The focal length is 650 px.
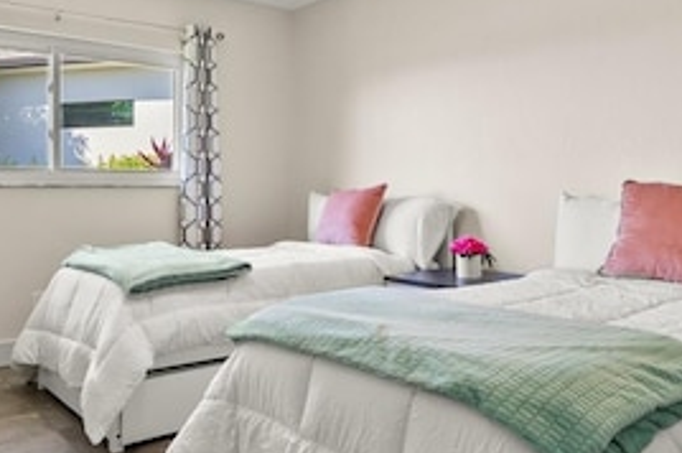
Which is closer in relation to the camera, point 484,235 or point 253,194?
point 484,235

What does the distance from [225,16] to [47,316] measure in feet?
8.44

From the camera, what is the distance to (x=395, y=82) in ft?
14.1

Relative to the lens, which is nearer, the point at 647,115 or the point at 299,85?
the point at 647,115

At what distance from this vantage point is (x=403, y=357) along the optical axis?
1491 mm

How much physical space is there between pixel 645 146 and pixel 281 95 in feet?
9.11

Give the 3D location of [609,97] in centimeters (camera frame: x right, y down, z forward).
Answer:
(127, -63, 320)

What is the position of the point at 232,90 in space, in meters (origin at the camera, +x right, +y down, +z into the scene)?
(-0.82, -1.02, 4.74)

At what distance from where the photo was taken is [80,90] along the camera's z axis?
410 centimetres

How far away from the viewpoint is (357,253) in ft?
12.4

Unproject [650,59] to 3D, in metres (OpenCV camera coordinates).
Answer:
(1.40, -0.77, 3.06)

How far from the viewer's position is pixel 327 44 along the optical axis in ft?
15.7

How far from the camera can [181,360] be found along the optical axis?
2.76 m

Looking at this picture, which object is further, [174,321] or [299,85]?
[299,85]

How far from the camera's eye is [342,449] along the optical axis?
1.51 metres

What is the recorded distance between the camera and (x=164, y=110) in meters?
4.54

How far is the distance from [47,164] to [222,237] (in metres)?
1.30

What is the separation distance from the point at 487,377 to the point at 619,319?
3.06 feet

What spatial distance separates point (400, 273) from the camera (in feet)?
12.4

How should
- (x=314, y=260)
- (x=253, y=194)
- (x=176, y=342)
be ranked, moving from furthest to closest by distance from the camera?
1. (x=253, y=194)
2. (x=314, y=260)
3. (x=176, y=342)

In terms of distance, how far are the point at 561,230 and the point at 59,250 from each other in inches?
114

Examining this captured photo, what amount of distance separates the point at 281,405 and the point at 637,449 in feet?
2.67

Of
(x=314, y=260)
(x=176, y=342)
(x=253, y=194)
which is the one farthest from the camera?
(x=253, y=194)
